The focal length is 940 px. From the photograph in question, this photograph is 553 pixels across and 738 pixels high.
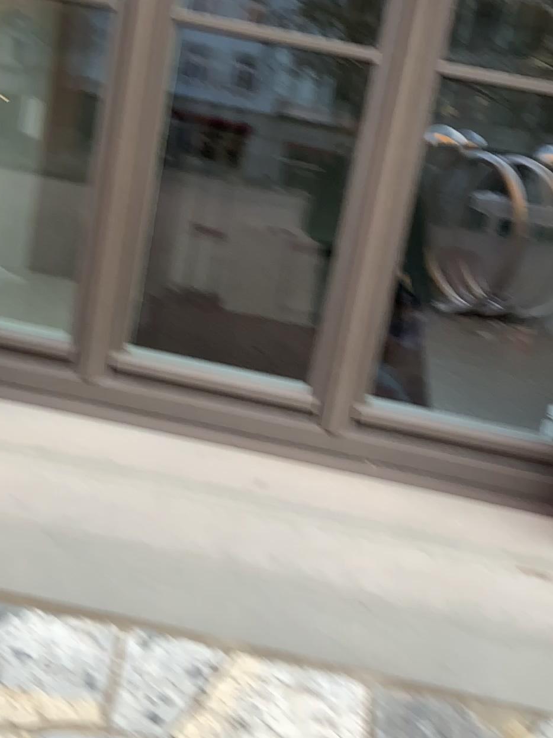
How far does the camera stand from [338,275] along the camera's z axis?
2.07m

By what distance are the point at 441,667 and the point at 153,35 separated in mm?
1432

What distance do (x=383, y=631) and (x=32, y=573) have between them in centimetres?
72

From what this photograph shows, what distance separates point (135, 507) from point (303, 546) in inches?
13.8

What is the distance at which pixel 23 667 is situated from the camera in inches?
78.5

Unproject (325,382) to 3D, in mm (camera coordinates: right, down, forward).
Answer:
(112, 30, 2132)

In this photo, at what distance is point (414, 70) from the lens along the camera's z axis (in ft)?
6.43

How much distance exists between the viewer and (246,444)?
211 centimetres

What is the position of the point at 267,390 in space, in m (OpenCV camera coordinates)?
(-0.02, 0.05, 2.18)

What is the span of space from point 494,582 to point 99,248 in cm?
110

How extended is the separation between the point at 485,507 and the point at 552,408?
1.27 ft

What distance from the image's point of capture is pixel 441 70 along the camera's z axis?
2.04m

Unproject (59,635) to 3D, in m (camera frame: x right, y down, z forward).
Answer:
(-0.45, 0.55, 1.97)

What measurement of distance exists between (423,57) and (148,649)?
4.44 feet

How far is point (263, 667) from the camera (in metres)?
1.93

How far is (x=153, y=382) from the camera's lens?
7.19 ft

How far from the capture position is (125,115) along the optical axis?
6.62 ft

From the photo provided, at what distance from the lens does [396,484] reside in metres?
2.07
